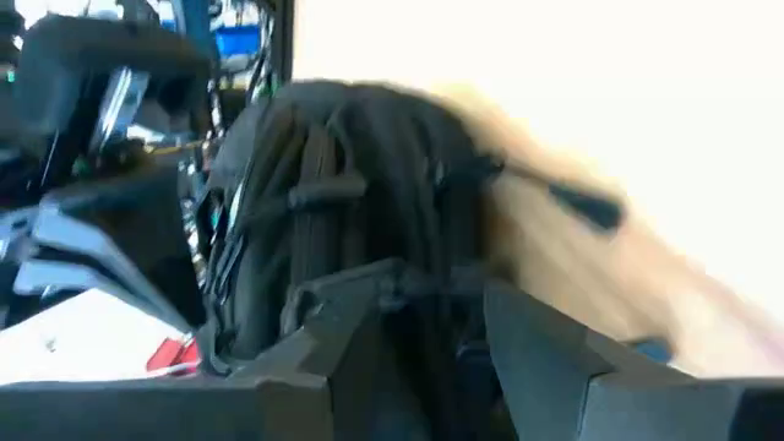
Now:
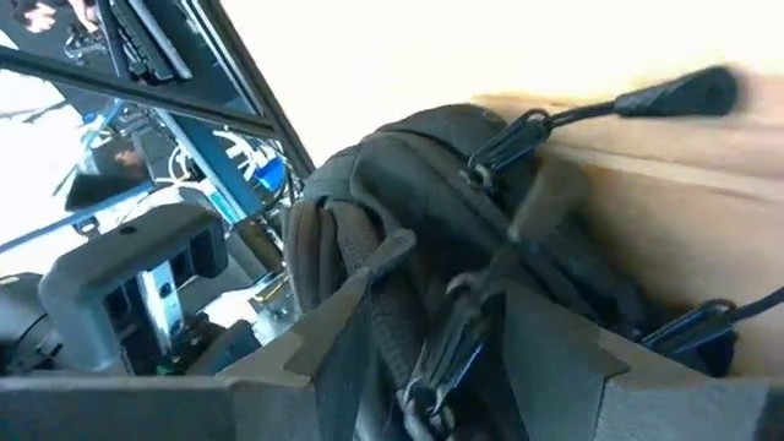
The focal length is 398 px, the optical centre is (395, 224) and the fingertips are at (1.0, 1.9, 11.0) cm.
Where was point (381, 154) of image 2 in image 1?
[371, 109]
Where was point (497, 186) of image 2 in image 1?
[440, 186]
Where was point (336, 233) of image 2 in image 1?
[303, 146]
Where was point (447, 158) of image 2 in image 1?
[419, 143]
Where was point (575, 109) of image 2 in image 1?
[523, 165]
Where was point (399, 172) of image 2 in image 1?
[378, 131]
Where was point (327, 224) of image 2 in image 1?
[298, 135]
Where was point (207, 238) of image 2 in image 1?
[191, 81]
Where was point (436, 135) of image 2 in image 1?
[421, 120]
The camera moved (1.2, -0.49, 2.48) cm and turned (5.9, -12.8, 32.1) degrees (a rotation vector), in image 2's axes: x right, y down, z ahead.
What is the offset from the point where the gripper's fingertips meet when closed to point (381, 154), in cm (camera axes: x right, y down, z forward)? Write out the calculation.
In image 1: (371, 109)
Lens distortion: small
With the camera's turn undone = (371, 109) rotated by (-5.9, 12.8, -32.1) degrees = (410, 156)
Shift in x = 410 - 381 = 29 px
Pixels from centre = 410 - 395 = 15 px
Depth = (focal length · move right - pixels from centre · move ahead) / shift = (398 · 1.2 - 15 · 2.48) / 29 = (477.6 - 37.2) / 29 = 440.4 / 29 = 15.2 cm
Right of the camera = (x - centre x) · depth / focal length = (381 - 395) · 15.2 / 398 = -0.5 cm
Down from the camera = (y - centre y) · depth / focal length = (154 - 224) · 15.2 / 398 = -2.7 cm
From the fingertips = (right, down, depth) - fingertips = (-0.5, -2.7, 15.2) - (1.0, 1.9, 11.0) = (-1.5, -4.6, 4.2) cm
Would closing now pinch that exact spot? no
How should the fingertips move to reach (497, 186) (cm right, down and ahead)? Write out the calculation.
In image 1: (440, 186)
Lens distortion: small
With the camera's turn undone = (440, 186) rotated by (-5.9, 12.8, -32.1) degrees = (511, 181)
Shift in x = 511 - 497 = 14 px
Pixels from centre = 511 - 395 = 116 px
Depth = (focal length · move right - pixels from centre · move ahead) / shift = (398 · 1.2 - 116 · 2.48) / 14 = (477.6 - 287.68) / 14 = 189.92 / 14 = 13.6 cm
Right of the camera = (x - centre x) · depth / focal length = (497 - 395) · 13.6 / 398 = 3.5 cm
Down from the camera = (y - centre y) · depth / focal length = (186 - 224) · 13.6 / 398 = -1.3 cm
From the fingertips = (right, down, depth) - fingertips = (3.5, -1.3, 13.6) - (1.0, 1.9, 11.0) = (2.5, -3.2, 2.6) cm
Would closing now pinch that exact spot? no
